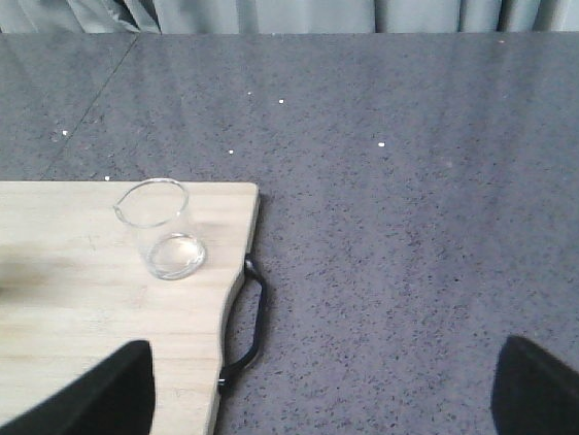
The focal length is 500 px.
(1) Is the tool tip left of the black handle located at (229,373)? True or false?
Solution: false
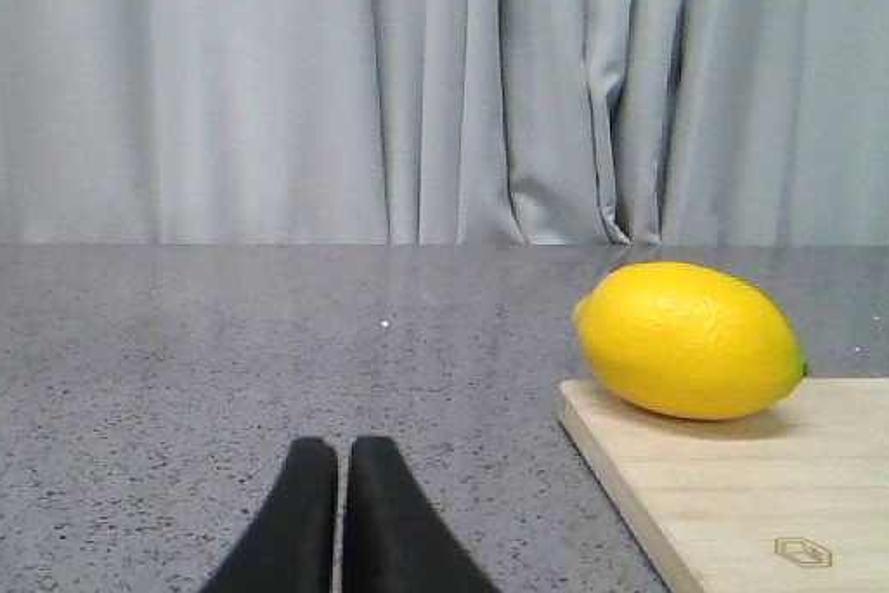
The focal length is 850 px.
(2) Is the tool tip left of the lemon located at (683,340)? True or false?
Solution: true
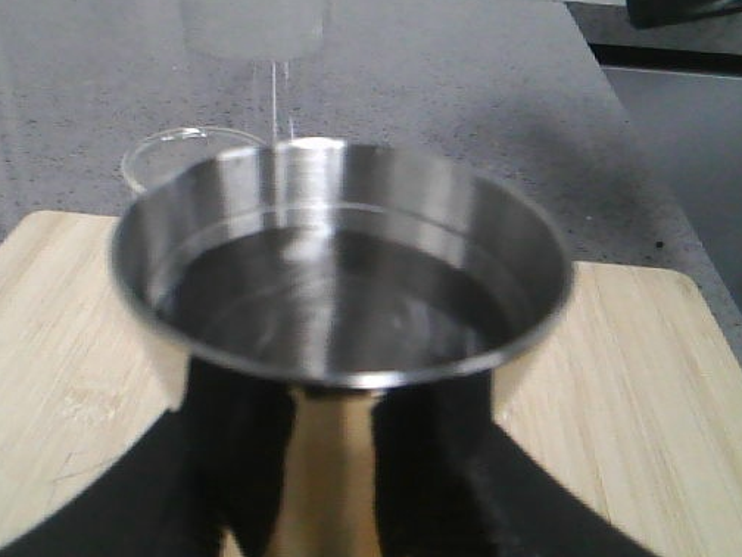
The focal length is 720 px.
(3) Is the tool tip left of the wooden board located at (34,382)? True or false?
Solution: false
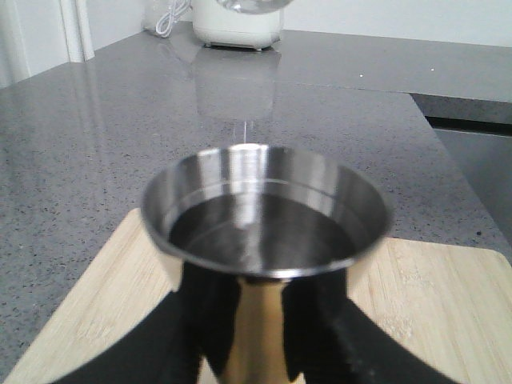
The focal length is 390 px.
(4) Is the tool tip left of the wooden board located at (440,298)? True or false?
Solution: true
